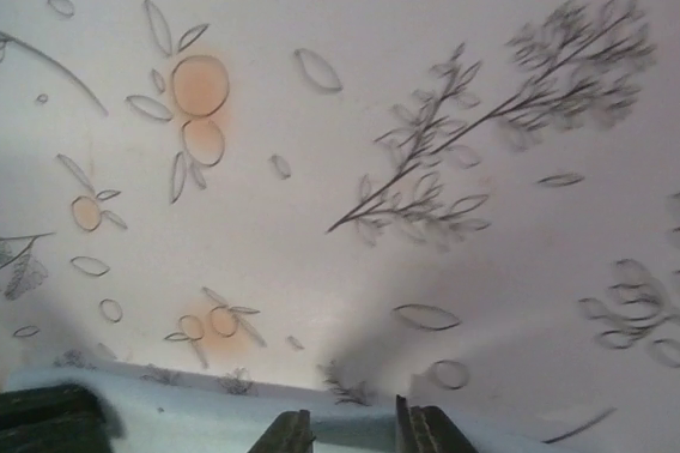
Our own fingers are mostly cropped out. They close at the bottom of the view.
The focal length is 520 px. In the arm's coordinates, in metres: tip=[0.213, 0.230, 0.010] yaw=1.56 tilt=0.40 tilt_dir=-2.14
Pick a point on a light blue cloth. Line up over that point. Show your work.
Light blue cloth: pixel (182, 444)
Where the gripper would land: (373, 426)
Gap right in the image ≈ -0.047 m
Gap up in the image ≈ -0.015 m
Image right, in the arm's axes = (cos(yaw), sin(yaw)) = (cos(1.56), sin(1.56)) = (0.011, 1.000)
Image up, in the arm's axes = (-sin(yaw), cos(yaw)) = (-1.000, 0.011)
Move = gap right · image right + gap up · image up = -0.047 · (0.011, 1.000) + (-0.015) · (-1.000, 0.011) = (0.014, -0.047) m
Target = tip + move = (0.213, 0.230) + (0.014, -0.047) = (0.227, 0.183) m
Distance to move = √(0.014² + (-0.047)²) = 0.049 m
Lined up before the move (within 0.02 m)? 0.049 ≥ 0.02, so no
